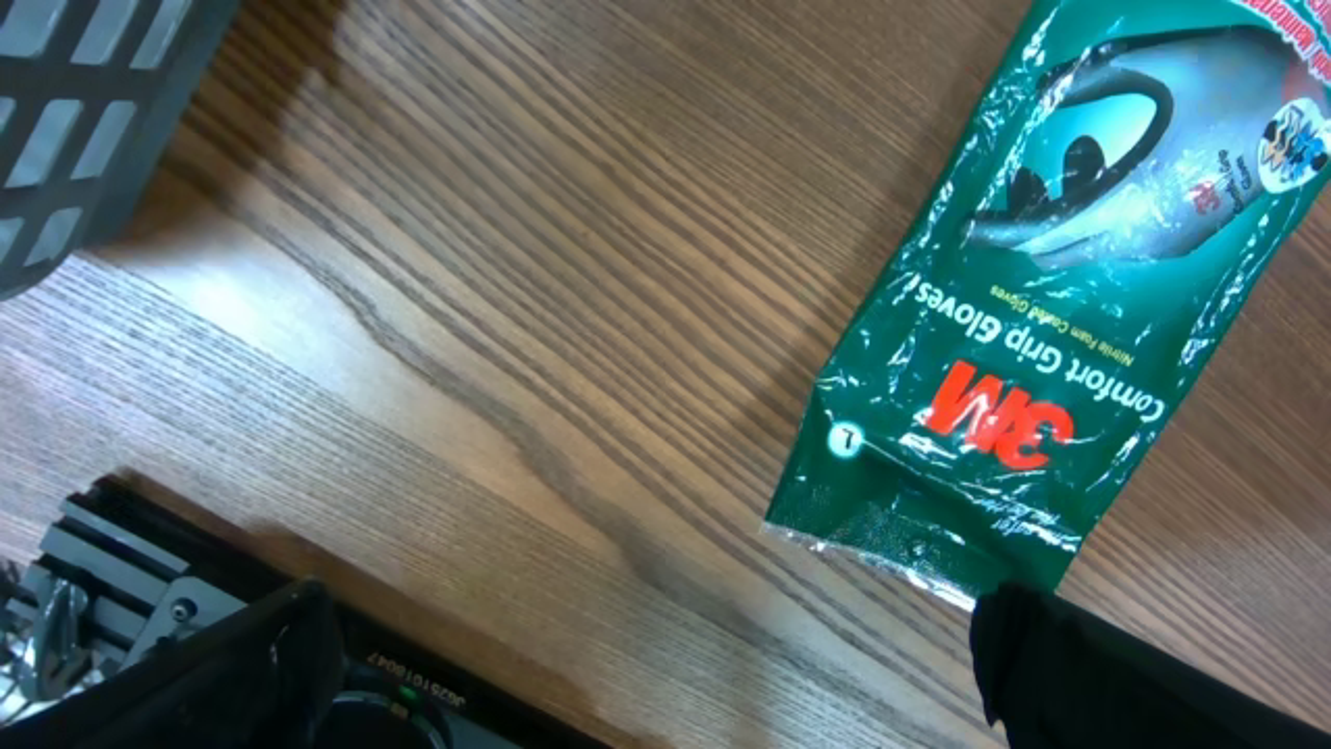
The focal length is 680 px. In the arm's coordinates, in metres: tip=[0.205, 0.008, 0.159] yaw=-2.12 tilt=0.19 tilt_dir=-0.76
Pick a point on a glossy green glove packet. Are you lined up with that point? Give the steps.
Glossy green glove packet: pixel (1134, 177)
Where the gripper would land: (646, 342)
Offset right in the picture ≈ 0.172 m
Offset up in the picture ≈ 0.064 m
Picture right, in the arm's axes = (cos(yaw), sin(yaw)) = (cos(-2.12), sin(-2.12)) = (-0.522, -0.853)
Picture up, in the arm's axes = (-sin(yaw), cos(yaw)) = (0.853, -0.522)
Move = offset right × picture right + offset up × picture up = 0.172 × (-0.522, -0.853) + 0.064 × (0.853, -0.522) = (-0.035, -0.180) m
Goal = tip + move = (0.205, 0.008) + (-0.035, -0.180) = (0.170, -0.172) m
Length of the move = √((-0.035)² + (-0.180)²) = 0.183 m
Lined up (within 0.02 m)? 0.183 ≥ 0.02, so no
